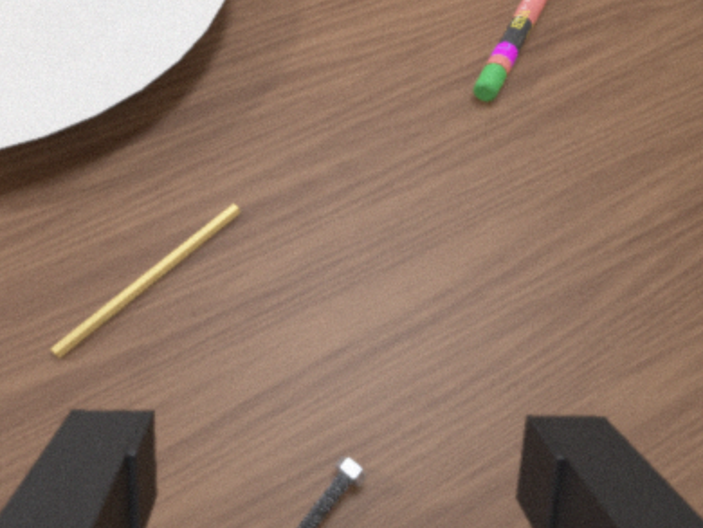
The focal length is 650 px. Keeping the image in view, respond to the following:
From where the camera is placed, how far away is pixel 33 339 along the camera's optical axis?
19.9 cm

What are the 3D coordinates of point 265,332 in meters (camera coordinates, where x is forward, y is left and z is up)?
(0.206, 0.028, -0.022)

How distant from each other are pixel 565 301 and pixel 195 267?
0.407ft

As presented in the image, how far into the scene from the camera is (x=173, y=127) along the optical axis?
0.250 metres

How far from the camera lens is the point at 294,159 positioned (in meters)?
0.245

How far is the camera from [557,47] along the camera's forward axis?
0.286 m

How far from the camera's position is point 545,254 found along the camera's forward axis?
0.750 feet

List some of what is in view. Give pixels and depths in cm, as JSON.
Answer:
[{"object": "bolt", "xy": [314, 518], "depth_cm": 17.2}, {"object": "pen", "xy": [527, 13], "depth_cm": 28.2}]

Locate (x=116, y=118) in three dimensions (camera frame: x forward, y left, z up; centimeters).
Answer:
(25.0, 9.3, 5.8)

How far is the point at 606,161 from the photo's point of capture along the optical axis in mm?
253

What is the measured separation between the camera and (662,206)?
9.57 inches

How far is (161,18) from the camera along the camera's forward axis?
264 millimetres
